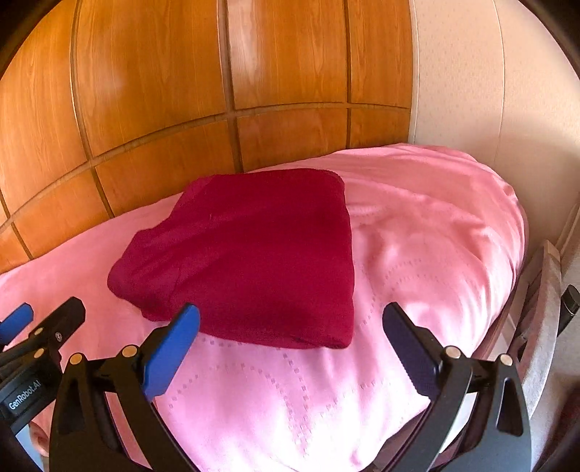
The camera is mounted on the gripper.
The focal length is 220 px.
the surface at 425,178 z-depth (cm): 43.9
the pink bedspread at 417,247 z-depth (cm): 25.3
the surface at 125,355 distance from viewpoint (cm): 5.9
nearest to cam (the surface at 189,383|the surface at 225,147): surface at 189,383
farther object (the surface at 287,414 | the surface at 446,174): surface at 446,174
